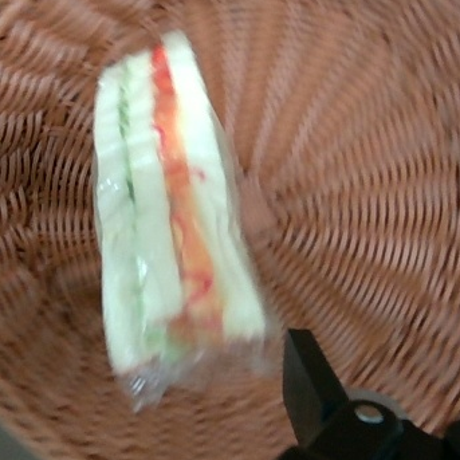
Operator: Does this frame include the basket? Answer in JSON.
Robot: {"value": true}
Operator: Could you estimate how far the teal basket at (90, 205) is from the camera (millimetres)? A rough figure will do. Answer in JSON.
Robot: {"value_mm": null}
Operator: How far laterally do the gripper fingers have to travel to be aligned with the sandwich at (164, 231) (millimetres)? A rough figure will do. Answer in JSON. Count right as positive.
Robot: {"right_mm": 9}
